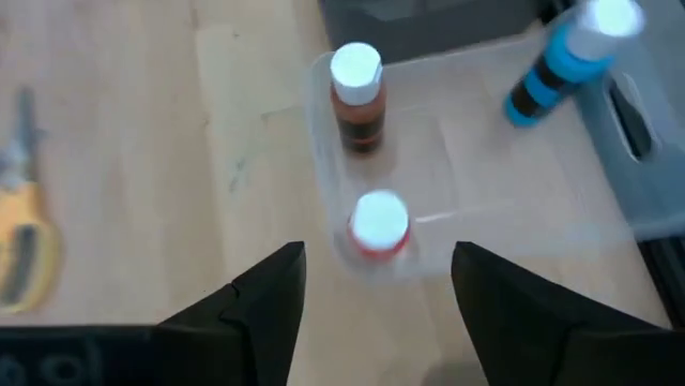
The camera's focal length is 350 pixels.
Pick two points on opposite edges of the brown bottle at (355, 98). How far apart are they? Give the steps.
True span ≈ 3.0 cm
Edge pixels: (331, 98), (385, 98)
Apparent span = 385 − 331 = 54 px
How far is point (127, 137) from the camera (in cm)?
28.0
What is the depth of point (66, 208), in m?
0.270
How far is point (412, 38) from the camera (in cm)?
25.3
